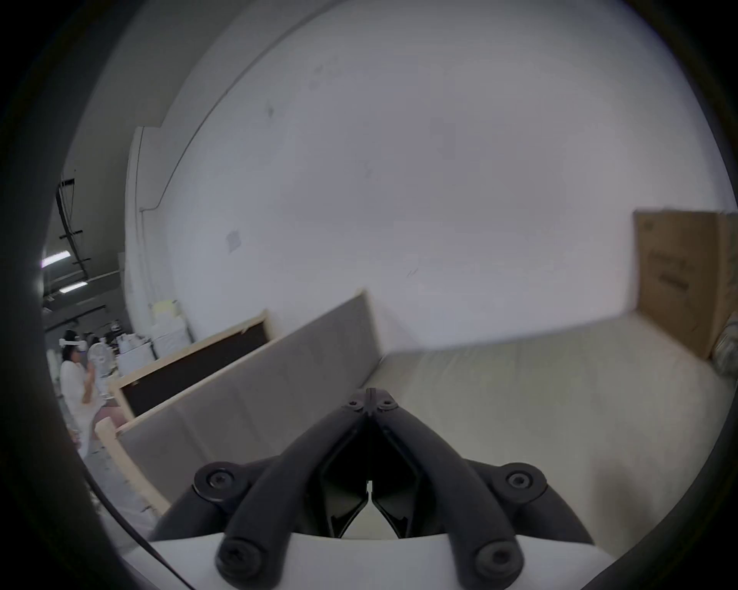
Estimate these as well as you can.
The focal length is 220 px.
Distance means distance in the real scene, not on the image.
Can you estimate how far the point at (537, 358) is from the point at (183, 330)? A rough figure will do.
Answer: 402cm
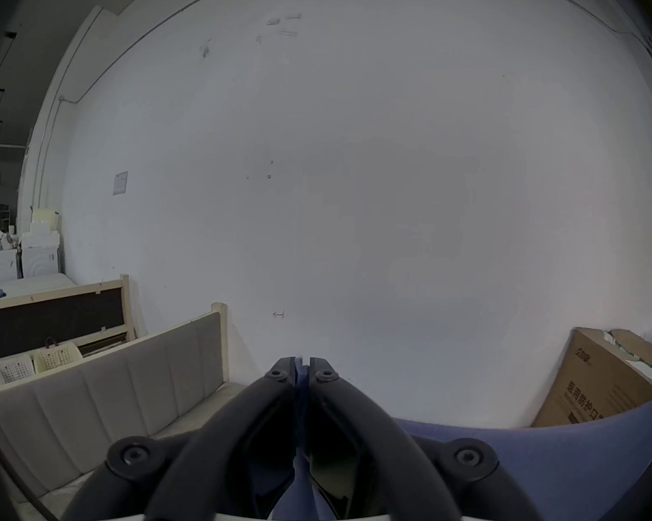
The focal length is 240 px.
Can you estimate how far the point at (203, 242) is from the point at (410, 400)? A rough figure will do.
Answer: 113cm
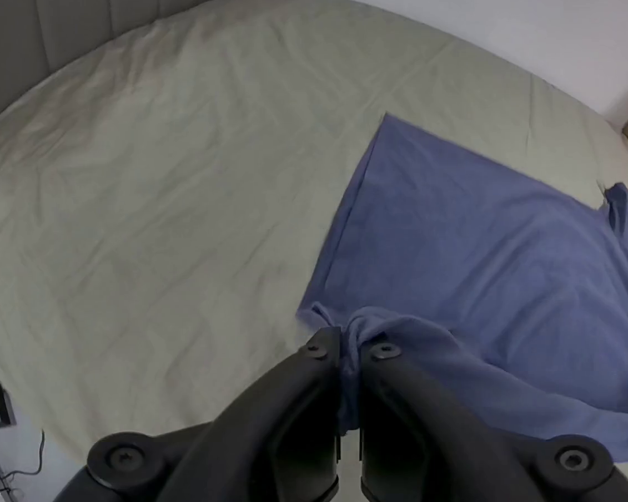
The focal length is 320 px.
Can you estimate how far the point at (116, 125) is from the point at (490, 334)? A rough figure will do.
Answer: 50cm
